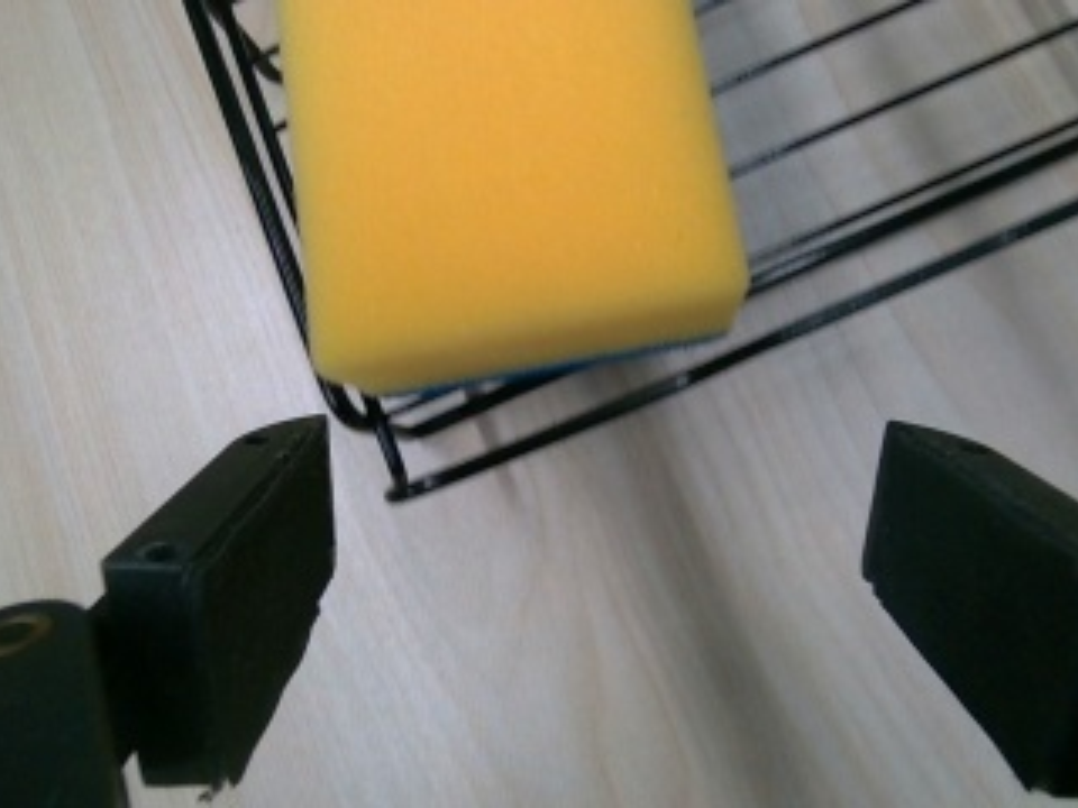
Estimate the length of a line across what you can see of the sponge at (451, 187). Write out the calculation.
Actual size ≈ 6.3 cm
Opposite edges: (298, 202), (721, 163)
Size in pixels = sqrt((721 - 298)^2 + (202 - 163)^2) = 425 px
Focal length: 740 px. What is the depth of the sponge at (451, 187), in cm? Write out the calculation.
Depth = focal length * actual size / size in pixels = 740 * 6.3 / 425 = 11.0 cm
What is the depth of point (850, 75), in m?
0.179
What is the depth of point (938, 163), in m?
0.174
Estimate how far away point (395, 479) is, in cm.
18.2
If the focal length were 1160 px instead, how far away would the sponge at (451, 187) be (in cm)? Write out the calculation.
Depth = focal length * actual size / size in pixels = 1160 * 6.3 / 425 = 17.2 cm
